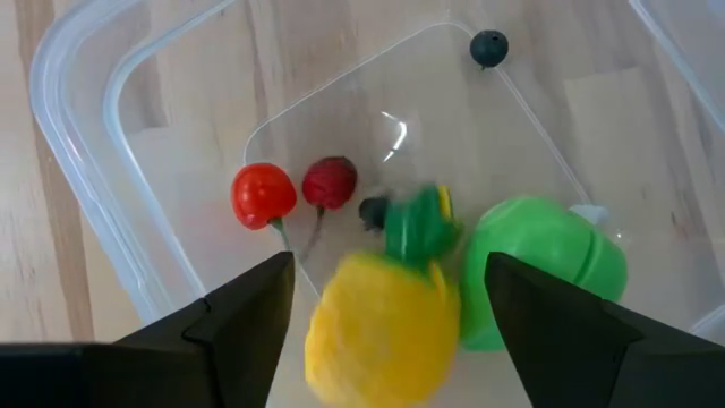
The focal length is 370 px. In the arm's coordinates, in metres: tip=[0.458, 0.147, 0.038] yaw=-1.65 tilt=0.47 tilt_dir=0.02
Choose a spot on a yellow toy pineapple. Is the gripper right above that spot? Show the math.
Yellow toy pineapple: pixel (383, 329)
Going straight down, the gripper lands at: (398, 270)
Offset right in the picture ~ -0.005 m
Offset up in the picture ~ -0.017 m
Picture right, in the arm's axes = (cos(yaw), sin(yaw)) = (cos(-1.65), sin(-1.65)) = (-0.079, -0.997)
Picture up, in the arm's axes = (-sin(yaw), cos(yaw)) = (0.997, -0.079)
Move = offset right * picture right + offset up * picture up = -0.005 * (-0.079, -0.997) + (-0.017) * (0.997, -0.079) = (-0.017, 0.006) m
Target = tip + move = (0.458, 0.147) + (-0.017, 0.006) = (0.441, 0.153) m
Distance to move = sqrt((-0.017)**2 + 0.006**2) = 0.018 m
Lined up (within 0.02 m)? 0.018 < 0.02, so yes
